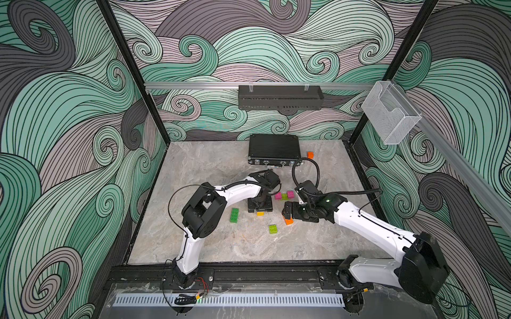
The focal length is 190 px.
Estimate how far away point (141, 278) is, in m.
0.766
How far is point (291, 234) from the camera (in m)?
0.865
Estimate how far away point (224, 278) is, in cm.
76.2
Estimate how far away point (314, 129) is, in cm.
122.0
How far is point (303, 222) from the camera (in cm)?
89.4
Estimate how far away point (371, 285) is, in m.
0.731
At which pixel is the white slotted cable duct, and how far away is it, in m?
(276, 299), 0.711 m
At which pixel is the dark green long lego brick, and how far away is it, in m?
(235, 213), 0.910 m
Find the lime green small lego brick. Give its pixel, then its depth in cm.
(272, 229), 86.3 cm
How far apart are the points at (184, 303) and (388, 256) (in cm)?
70.1
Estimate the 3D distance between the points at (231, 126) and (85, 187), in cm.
74.0
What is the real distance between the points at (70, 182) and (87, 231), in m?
0.192
